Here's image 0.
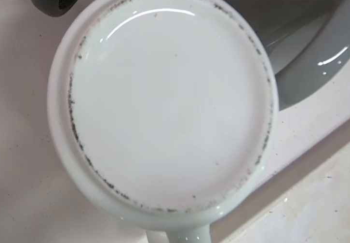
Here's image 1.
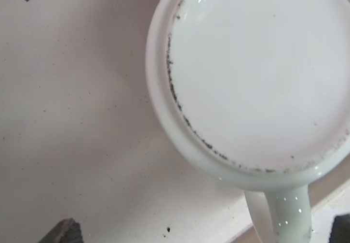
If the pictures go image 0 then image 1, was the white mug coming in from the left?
Yes.

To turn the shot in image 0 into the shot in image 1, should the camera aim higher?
No.

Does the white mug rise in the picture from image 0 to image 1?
Yes.

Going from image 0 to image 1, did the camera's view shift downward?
Yes.

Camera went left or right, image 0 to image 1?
Left.

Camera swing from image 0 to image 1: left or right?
Left.

